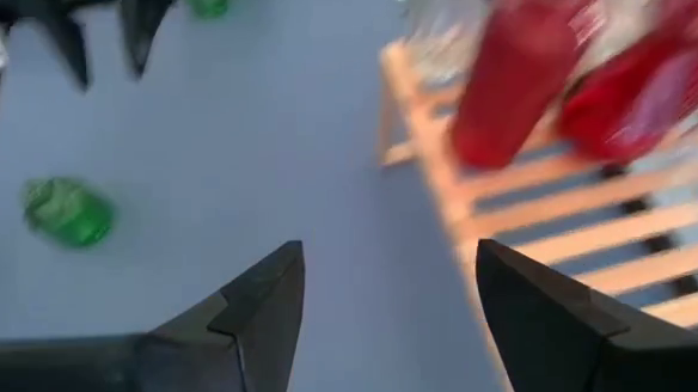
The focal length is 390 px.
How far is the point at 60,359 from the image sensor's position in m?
0.036

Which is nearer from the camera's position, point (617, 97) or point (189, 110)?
point (617, 97)

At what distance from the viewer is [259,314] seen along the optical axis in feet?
0.218

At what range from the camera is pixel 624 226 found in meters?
0.251

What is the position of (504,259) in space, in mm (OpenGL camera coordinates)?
(36, -15, -89)

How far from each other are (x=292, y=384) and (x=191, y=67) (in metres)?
0.436

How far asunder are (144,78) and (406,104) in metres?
0.422

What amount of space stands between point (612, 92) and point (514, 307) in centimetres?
21.4

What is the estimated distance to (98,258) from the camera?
0.429 m

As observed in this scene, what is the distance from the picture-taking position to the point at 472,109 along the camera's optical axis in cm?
23.5

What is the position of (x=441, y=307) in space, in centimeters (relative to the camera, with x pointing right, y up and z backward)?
(9.4, -11.3, -39.4)

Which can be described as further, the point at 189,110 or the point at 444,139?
the point at 189,110

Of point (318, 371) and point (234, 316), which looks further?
point (318, 371)

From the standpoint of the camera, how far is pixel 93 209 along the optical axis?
41.5 cm

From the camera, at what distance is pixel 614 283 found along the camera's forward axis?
0.767 ft

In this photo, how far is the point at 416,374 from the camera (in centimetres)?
36.8

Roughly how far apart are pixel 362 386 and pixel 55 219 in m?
0.347
